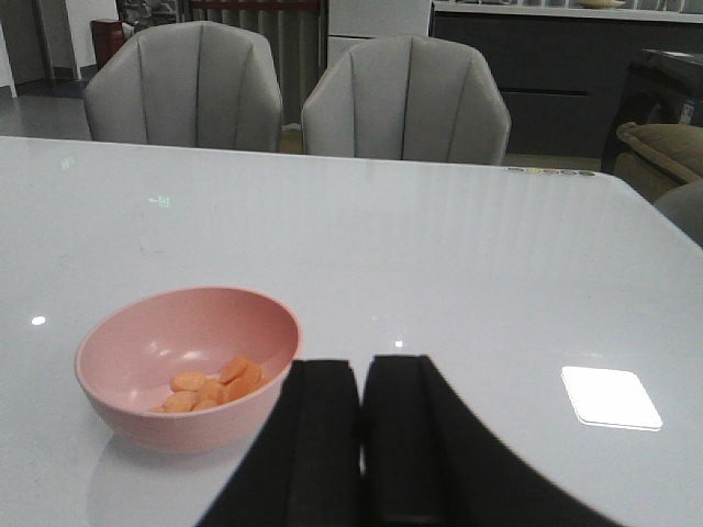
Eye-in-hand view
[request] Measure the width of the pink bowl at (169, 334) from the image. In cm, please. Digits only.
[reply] 12.5
